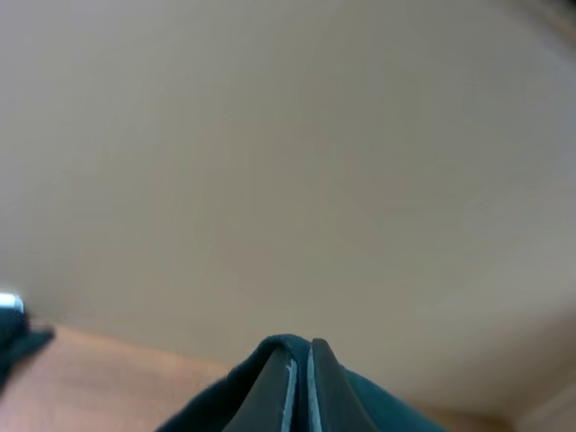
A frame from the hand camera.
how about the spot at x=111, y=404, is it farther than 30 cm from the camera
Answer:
Yes
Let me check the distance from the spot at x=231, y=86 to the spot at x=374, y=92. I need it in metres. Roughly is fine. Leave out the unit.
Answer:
0.18
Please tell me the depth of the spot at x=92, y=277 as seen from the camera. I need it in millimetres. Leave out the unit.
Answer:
642
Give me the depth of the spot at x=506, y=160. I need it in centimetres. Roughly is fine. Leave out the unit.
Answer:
57
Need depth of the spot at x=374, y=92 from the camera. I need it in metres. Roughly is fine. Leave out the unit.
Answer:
0.50
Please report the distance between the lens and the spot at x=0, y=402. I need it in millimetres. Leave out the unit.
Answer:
565
